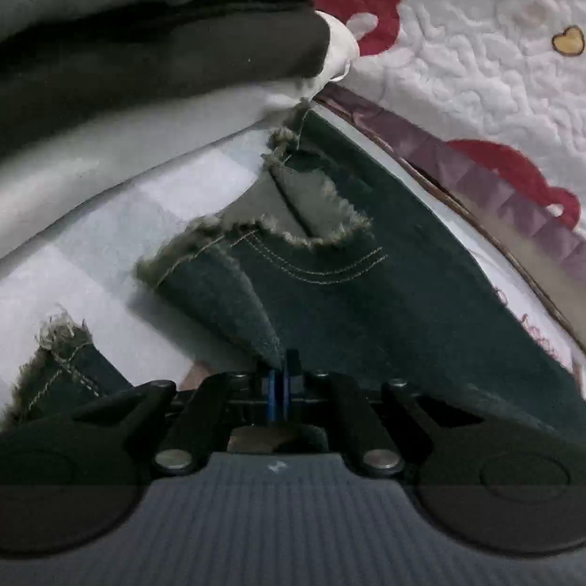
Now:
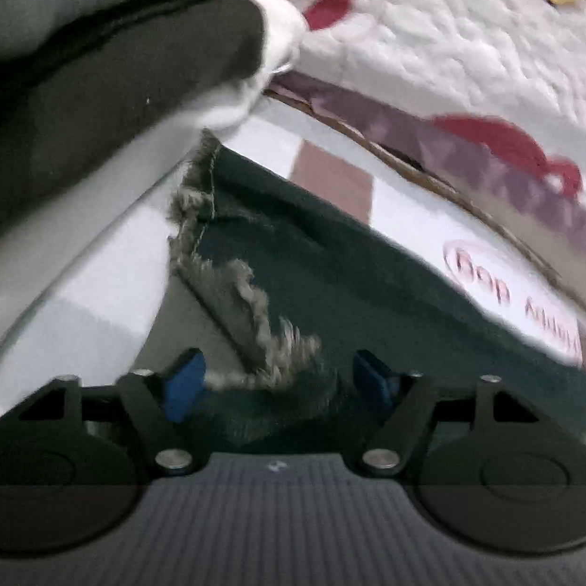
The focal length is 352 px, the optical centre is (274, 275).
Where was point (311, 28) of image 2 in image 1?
[362, 53]
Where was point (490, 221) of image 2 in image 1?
[495, 242]
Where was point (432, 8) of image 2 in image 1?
[460, 48]
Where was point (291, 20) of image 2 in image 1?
[348, 43]
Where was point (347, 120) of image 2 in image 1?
[381, 135]
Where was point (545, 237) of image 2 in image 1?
[544, 264]
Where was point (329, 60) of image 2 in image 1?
[373, 81]
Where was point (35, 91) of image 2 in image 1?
[179, 26]
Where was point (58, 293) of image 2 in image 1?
[140, 186]
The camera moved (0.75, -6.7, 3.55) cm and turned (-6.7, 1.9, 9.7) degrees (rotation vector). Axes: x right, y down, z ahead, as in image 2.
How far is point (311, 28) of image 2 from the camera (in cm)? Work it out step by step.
In image 1: (362, 53)
Lens distortion: too large to triangulate
Depth by eye ≈ 23.8 cm
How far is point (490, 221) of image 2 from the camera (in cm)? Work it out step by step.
In image 1: (495, 242)
Lens distortion: too large to triangulate
Depth by eye ≈ 33.3 cm
